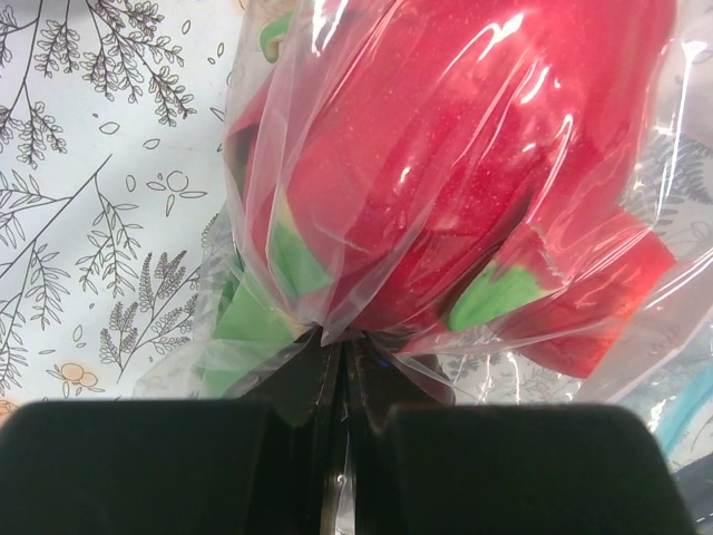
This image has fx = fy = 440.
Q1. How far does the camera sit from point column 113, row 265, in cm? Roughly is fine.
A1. 18

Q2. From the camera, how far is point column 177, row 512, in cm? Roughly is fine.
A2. 3

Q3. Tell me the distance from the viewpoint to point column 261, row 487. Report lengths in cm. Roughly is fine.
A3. 3

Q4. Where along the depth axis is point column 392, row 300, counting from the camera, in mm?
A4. 111

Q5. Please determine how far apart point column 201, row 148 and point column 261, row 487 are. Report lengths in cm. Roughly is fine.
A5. 15

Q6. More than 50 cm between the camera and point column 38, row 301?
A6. no

